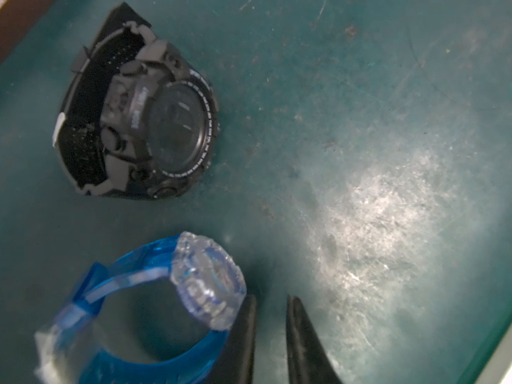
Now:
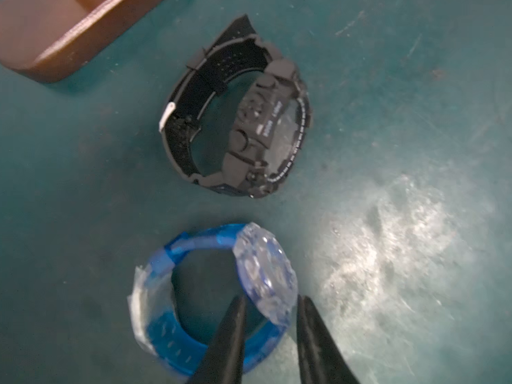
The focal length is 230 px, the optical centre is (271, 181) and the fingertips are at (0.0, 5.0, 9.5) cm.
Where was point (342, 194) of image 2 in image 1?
[272, 176]
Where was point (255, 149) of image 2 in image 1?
[131, 145]
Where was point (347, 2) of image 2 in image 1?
out of view
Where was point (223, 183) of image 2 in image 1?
[112, 188]
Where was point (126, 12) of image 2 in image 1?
[6, 25]
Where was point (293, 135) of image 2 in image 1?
[202, 123]
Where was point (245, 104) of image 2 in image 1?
[109, 98]
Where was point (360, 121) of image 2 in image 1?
[278, 96]
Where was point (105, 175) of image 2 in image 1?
[19, 207]
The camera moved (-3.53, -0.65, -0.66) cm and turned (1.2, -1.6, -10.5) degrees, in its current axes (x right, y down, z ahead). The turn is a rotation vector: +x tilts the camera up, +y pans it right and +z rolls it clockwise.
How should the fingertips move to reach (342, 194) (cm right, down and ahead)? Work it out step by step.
In image 1: (272, 176)
Lens distortion: small
Corrected for the turn = (272, 176) rotated by (-1.2, 1.6, 10.5) degrees = (279, 182)
Shift in x = 279 - 342 = -63 px
Pixels from centre = 279 - 271 = 8 px
Depth = (focal length * move right - pixels from centre * move ahead) / shift = (230 * (-3.53) - 8 * (-0.66)) / (-63) = (-811.9 - (-5.28)) / (-63) = -806.62 / (-63) = 12.8 cm
Right of the camera = (x - centre x) * depth / focal length = (342 - 271) * 12.8 / 230 = 4.0 cm
Down from the camera = (y - centre y) * depth / focal length = (194 - 181) * 12.8 / 230 = 0.7 cm
From the fingertips = (right, down, depth) - fingertips = (4.0, 0.7, 12.8) - (0.0, 5.0, 9.5) = (4.0, -4.3, 3.3) cm
Between the fingers? no
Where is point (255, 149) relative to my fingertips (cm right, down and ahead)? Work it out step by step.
In image 1: (131, 145)
Lens distortion: small
Corrected for the turn = (131, 145) rotated by (-1.2, 1.6, 10.5) degrees = (148, 127)
Shift in x = 148 - 255 = -107 px
Pixels from centre = 148 - 271 = -123 px
Depth = (focal length * move right - pixels from centre * move ahead) / shift = (230 * (-3.53) - (-123) * (-0.66)) / (-107) = (-811.9 - 81.18) / (-107) = -893.08 / (-107) = 8.3 cm
Right of the camera = (x - centre x) * depth / focal length = (255 - 271) * 8.3 / 230 = -0.6 cm
Down from the camera = (y - centre y) * depth / focal length = (149 - 181) * 8.3 / 230 = -1.2 cm
From the fingertips = (right, down, depth) - fingertips = (-0.6, -1.2, 8.3) - (0.0, 5.0, 9.5) = (-0.6, -6.2, -1.2) cm
Between the fingers? no
